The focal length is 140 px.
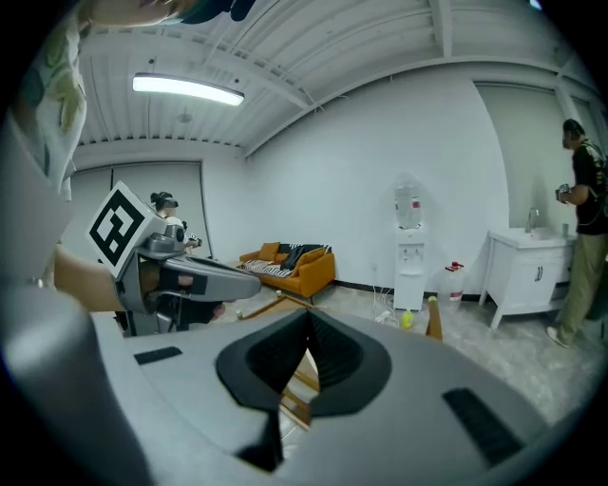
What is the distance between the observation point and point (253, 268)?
7.818 feet

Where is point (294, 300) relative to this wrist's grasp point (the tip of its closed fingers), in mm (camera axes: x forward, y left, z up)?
(590, 61, -259)

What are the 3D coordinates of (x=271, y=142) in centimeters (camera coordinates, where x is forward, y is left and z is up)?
(251.0, 74.5, 194.0)

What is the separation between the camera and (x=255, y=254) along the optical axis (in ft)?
9.358

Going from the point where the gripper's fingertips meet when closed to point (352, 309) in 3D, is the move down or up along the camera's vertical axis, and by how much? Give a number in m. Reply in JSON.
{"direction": "down", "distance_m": 0.752}

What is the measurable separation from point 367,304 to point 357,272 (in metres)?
0.463

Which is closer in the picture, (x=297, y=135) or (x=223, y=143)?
(x=297, y=135)

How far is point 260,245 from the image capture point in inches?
129.03

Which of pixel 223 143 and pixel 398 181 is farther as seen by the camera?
pixel 223 143

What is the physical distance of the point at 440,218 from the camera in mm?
1150

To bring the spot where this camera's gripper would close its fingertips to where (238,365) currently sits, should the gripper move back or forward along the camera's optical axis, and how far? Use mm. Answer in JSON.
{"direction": "back", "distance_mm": 59}

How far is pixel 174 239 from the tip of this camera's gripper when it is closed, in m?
0.175

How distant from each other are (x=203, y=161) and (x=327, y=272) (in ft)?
10.473

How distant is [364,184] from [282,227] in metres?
1.631

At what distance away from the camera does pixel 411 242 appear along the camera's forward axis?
1.165m

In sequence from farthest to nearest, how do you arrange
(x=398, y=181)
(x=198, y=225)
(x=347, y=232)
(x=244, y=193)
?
1. (x=244, y=193)
2. (x=198, y=225)
3. (x=347, y=232)
4. (x=398, y=181)

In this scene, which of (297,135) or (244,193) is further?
(244,193)

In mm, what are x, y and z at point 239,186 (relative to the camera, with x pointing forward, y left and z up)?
(2961, 1553, 1201)

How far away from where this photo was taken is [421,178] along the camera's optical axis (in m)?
1.200

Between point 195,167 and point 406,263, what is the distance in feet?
12.845

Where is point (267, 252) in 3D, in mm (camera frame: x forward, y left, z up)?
(2740, 803, -248)

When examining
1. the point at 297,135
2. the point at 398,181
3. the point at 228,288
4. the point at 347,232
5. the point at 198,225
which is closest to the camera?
the point at 228,288

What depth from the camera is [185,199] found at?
2.279m

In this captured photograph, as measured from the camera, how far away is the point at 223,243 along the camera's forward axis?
2721mm

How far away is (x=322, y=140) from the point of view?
1837mm

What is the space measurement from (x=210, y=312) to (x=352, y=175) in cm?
190.8

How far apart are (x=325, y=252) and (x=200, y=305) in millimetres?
1964
